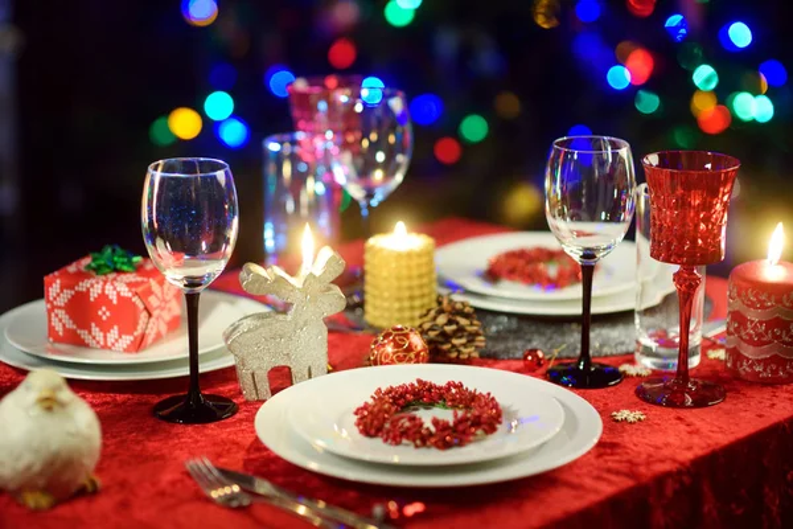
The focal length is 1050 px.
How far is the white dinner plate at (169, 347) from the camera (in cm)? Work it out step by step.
Opposite edges: (8, 324), (269, 309)
Real size: about 36.6 cm
Size in the image = sqrt((269 - 8)^2 + (324 - 309)^2) = 261 px
Depth = focal length * real size / size in the image = 1050 * 36.6 / 261 = 147.2 cm
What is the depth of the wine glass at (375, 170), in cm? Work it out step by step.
Opposite edges: (346, 89), (366, 237)
Real size: about 25.3 cm
Size in the image = sqrt((366 - 346)^2 + (237 - 89)^2) = 149 px
Depth = focal length * real size / size in the image = 1050 * 25.3 / 149 = 178.3 cm
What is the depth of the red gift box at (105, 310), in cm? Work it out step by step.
Opposite edges: (44, 304), (182, 304)
Real size: about 18.9 cm
Size in the image = 182 - 44 = 138 px
Depth = focal length * real size / size in the image = 1050 * 18.9 / 138 = 143.8 cm
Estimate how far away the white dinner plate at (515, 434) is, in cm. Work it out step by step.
Opposite edges: (287, 413), (565, 413)
Real size: about 30.3 cm
Size in the image = 565 - 287 = 278 px
Depth = focal length * real size / size in the image = 1050 * 30.3 / 278 = 114.4 cm
